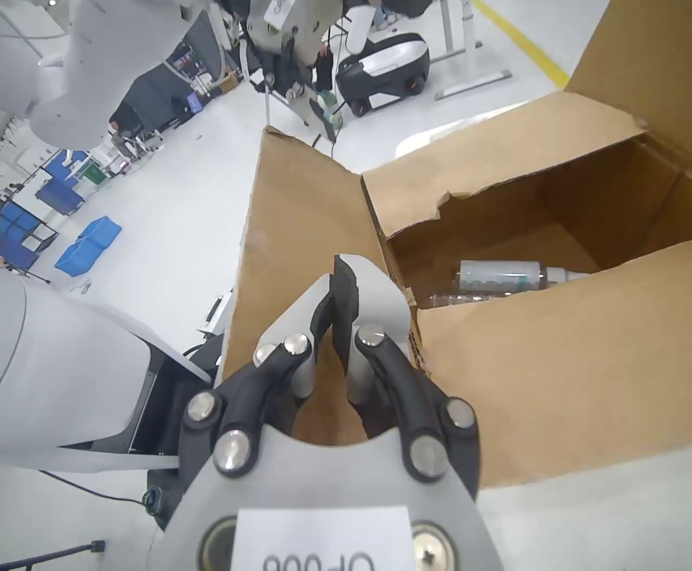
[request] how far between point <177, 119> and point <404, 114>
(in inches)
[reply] Around 179.4 inches
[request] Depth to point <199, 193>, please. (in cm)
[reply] Around 252.5 centimeters
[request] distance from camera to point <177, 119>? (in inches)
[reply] Around 176.0 inches
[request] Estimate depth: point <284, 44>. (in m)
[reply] Around 0.188 meters
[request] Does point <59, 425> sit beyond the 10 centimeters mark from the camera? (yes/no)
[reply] Yes
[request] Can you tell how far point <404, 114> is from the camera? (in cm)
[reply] Around 180.1 centimeters
